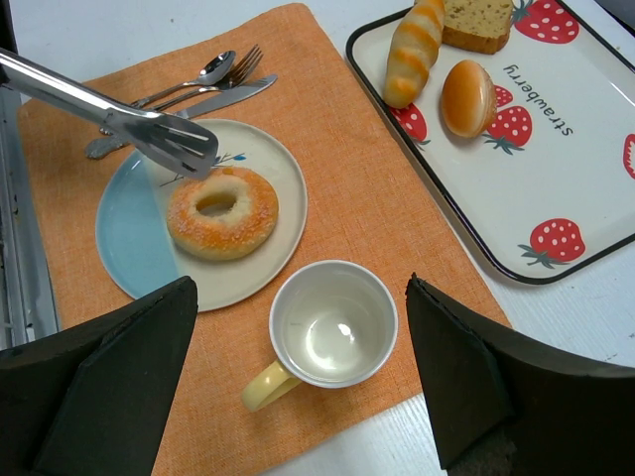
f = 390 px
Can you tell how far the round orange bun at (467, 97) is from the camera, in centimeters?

38.0 cm.

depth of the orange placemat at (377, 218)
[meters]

0.372 m.

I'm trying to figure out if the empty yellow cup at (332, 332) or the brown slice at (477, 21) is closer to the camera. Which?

The empty yellow cup.

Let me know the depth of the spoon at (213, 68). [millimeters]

441 mm.

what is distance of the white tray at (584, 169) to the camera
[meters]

0.387 m.

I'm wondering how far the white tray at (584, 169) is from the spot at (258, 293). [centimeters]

34.6 cm.

